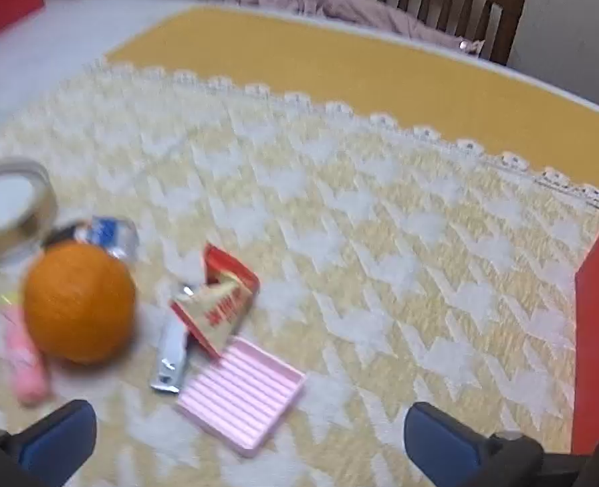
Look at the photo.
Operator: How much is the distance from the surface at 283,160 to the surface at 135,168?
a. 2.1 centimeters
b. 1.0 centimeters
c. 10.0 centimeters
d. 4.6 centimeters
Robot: c. 10.0 centimeters
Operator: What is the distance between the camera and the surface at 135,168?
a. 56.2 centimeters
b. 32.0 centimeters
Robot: b. 32.0 centimeters
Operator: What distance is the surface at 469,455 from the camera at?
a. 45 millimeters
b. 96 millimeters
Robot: b. 96 millimeters
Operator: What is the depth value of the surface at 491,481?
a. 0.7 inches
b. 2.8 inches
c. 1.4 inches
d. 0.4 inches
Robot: b. 2.8 inches
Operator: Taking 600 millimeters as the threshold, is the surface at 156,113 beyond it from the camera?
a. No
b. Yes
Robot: a. No
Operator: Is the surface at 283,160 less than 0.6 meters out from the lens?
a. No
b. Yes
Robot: b. Yes
